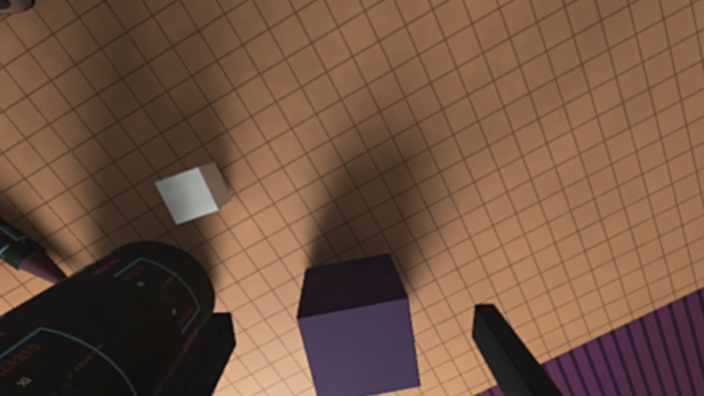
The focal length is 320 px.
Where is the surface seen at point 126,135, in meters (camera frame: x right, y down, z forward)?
(-0.114, -0.030, 0.164)

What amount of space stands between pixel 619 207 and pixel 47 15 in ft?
1.023

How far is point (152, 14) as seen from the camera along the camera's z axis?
0.153 metres

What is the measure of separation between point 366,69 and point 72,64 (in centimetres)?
14.0

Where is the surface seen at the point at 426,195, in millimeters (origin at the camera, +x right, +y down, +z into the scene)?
(42, 0, 180)

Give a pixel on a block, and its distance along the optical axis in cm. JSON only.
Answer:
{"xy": [193, 192], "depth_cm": 15.1}

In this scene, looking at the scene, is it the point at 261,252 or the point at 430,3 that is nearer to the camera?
the point at 430,3

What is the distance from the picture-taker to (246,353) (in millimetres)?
196

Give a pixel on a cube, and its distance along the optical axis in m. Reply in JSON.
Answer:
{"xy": [357, 330], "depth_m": 0.140}

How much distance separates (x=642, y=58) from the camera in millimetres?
170

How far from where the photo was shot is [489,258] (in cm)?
19.1

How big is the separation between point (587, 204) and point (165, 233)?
24.2 cm

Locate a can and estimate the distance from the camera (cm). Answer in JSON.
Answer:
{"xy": [65, 356], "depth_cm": 9.4}

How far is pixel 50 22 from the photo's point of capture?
15.2 centimetres

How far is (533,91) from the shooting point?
0.560 ft

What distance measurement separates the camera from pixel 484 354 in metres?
0.127

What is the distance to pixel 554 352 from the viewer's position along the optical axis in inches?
8.23

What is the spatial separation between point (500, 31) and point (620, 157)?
3.93 inches
